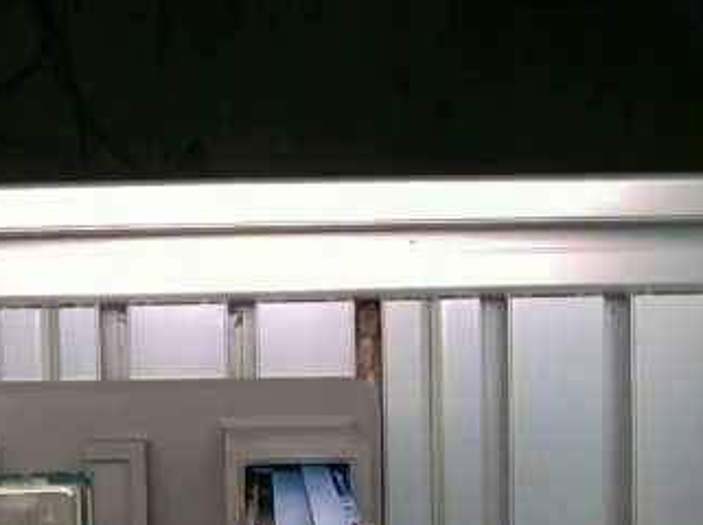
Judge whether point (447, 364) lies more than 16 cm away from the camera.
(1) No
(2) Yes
(2) Yes
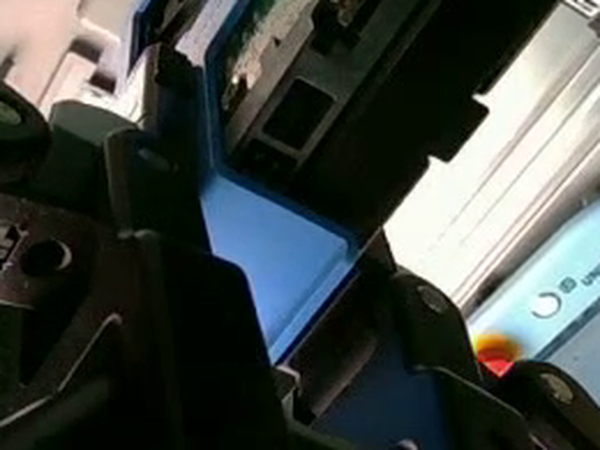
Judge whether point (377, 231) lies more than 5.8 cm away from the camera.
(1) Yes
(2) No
(1) Yes
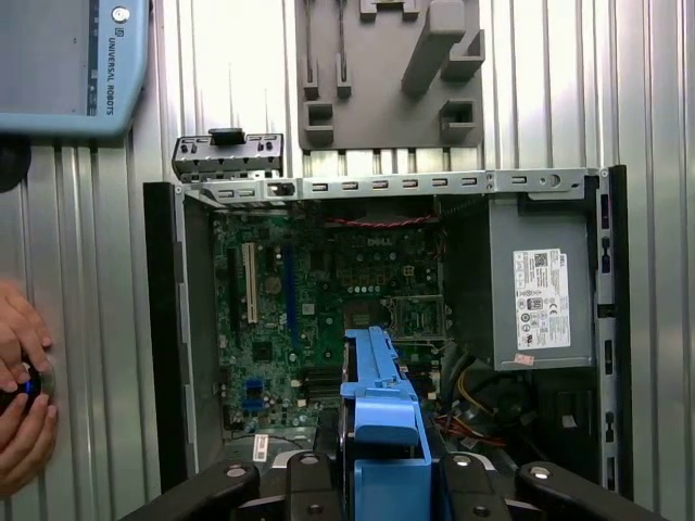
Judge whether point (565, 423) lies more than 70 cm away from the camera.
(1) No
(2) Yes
(1) No
